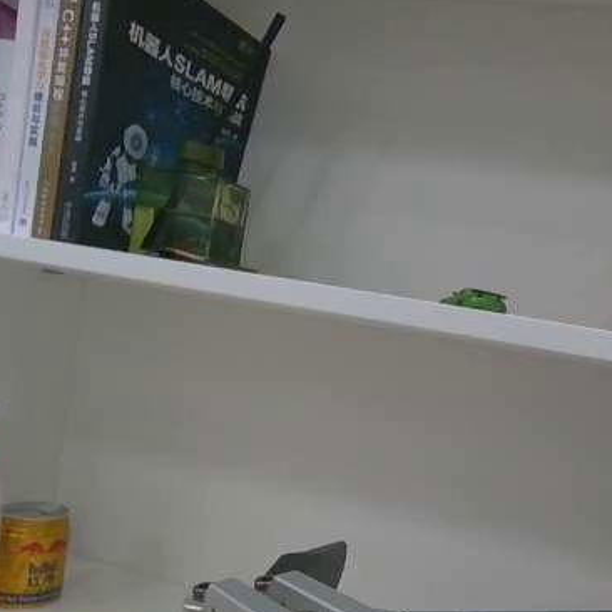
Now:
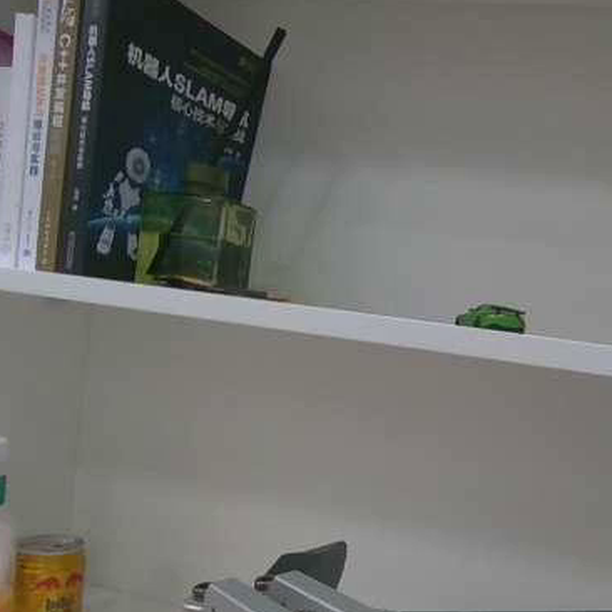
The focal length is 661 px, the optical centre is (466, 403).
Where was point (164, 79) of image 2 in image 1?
[165, 58]
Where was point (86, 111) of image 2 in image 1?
[86, 85]
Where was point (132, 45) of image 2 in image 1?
[135, 24]
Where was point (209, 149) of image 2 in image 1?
[207, 129]
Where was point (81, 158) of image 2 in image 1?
[80, 131]
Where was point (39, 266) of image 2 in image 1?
[35, 235]
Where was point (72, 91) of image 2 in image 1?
[74, 65]
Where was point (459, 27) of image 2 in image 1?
[454, 20]
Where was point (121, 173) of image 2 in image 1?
[118, 147]
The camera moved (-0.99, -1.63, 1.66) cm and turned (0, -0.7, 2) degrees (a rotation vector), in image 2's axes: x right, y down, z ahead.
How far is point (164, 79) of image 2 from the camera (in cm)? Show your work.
Match in image 1: (165, 58)
Lens distortion: small
With the camera's turn undone = (165, 58) rotated by (0, 0.7, -2) degrees = (163, 70)
Parallax in y = 70 - 79 = -9 px, too small to triangulate
Depth by eye: about 58.2 cm
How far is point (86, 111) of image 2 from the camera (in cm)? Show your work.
Match in image 1: (86, 85)
Lens distortion: small
With the camera's turn undone = (86, 85) rotated by (0, 0.7, -2) degrees = (86, 100)
Parallax in y = 100 - 111 = -11 px
Pixels from centre = 100 - 403 = -303 px
Depth = (focal length * move down - pixels from centre * move ahead) / parallax = (661 * (-1.63) - (-303) * 1.66) / (-11) = (-1077.43 - (-502.98)) / (-11) = -574.45 / (-11) = 52.2 cm
